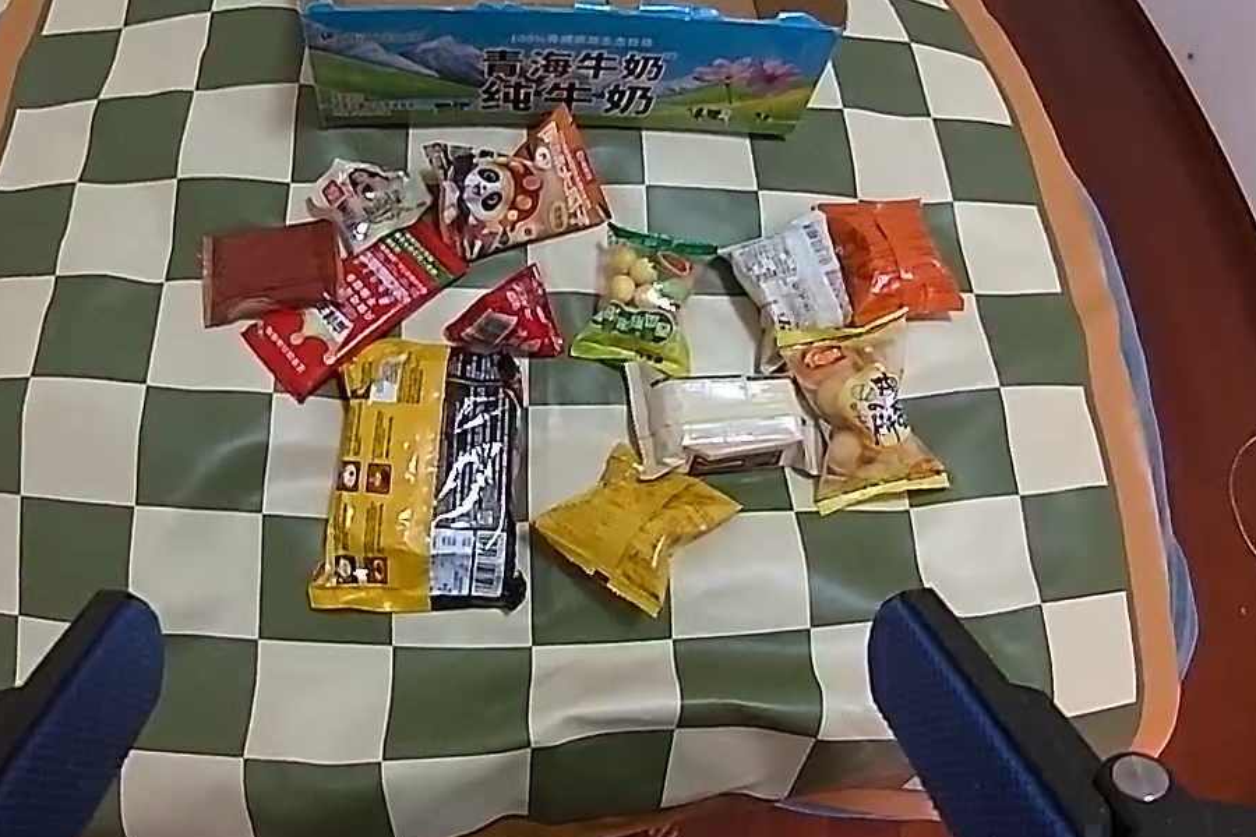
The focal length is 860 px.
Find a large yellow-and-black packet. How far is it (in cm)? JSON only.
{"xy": [424, 486], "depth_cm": 47.1}
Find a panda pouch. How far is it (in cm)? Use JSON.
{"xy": [515, 193], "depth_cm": 53.0}
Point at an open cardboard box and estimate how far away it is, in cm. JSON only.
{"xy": [578, 95], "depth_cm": 53.6}
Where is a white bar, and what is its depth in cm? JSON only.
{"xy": [724, 426], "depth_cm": 48.6}
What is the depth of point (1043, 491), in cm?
47.2
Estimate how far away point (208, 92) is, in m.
0.55
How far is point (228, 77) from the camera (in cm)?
55.6
